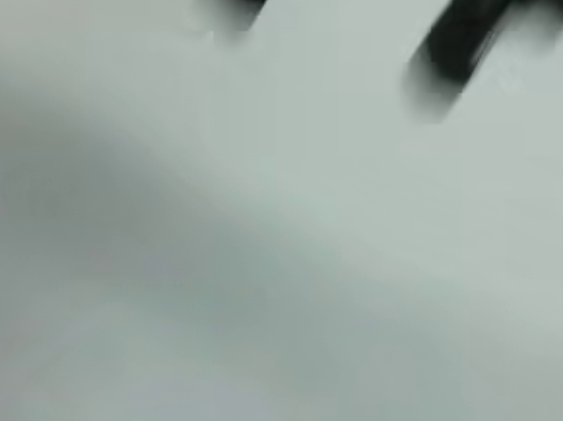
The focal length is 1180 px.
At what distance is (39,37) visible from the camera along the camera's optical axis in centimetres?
45.7

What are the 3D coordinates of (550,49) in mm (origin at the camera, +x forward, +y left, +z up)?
(586, -129, 77)

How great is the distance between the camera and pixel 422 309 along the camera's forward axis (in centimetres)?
43.8

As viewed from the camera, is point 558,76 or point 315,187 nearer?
point 315,187

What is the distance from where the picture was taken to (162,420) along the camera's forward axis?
36.5cm

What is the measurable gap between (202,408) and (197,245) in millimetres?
67

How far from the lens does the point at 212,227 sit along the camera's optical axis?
0.425 meters

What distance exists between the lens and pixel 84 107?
1.446 ft

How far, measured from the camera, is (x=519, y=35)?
22.95 inches

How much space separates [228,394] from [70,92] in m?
0.137

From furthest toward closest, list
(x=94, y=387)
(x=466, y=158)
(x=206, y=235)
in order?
(x=466, y=158)
(x=206, y=235)
(x=94, y=387)

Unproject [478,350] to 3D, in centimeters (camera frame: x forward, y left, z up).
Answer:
(43.5, -7.1, -5.1)

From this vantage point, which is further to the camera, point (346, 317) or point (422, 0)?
point (422, 0)

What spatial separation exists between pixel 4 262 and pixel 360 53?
8.31 inches

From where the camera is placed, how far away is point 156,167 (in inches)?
17.09

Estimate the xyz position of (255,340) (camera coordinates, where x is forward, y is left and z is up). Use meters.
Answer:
(0.399, 0.009, -0.044)

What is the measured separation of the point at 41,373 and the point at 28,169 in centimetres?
8.4

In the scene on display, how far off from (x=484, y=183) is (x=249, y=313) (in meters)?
0.141

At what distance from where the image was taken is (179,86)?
0.469 meters

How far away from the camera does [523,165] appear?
517 mm

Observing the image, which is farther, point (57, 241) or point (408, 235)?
point (408, 235)

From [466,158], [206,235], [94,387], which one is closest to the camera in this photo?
[94,387]

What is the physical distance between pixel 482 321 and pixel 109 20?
0.190 m
